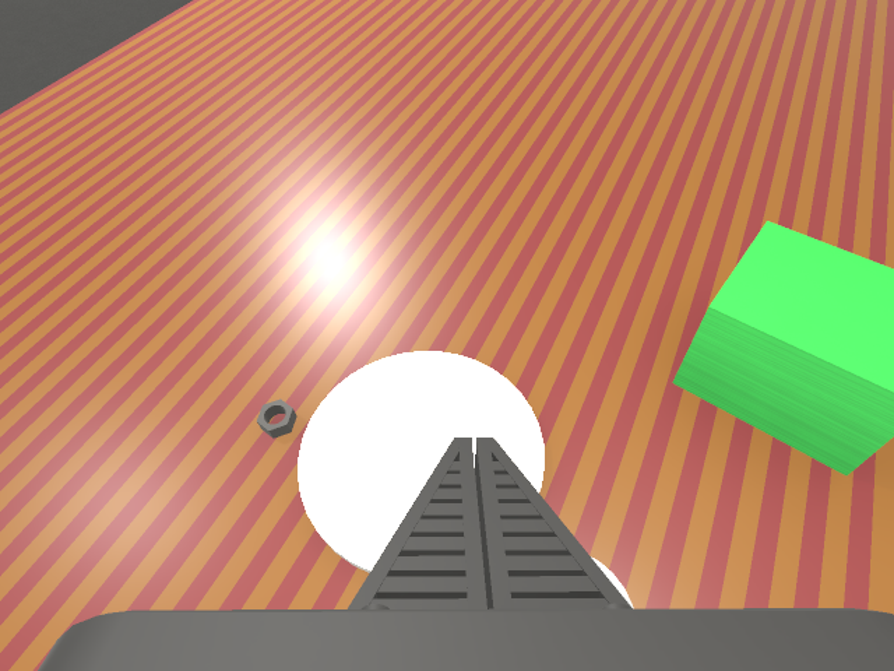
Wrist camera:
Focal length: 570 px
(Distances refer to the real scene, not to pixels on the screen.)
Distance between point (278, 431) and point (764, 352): 18 centimeters
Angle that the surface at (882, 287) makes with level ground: 0°
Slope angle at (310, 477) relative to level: 0°
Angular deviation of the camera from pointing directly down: 38°
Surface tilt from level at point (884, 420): 90°
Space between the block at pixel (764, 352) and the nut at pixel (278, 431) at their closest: 16 centimeters
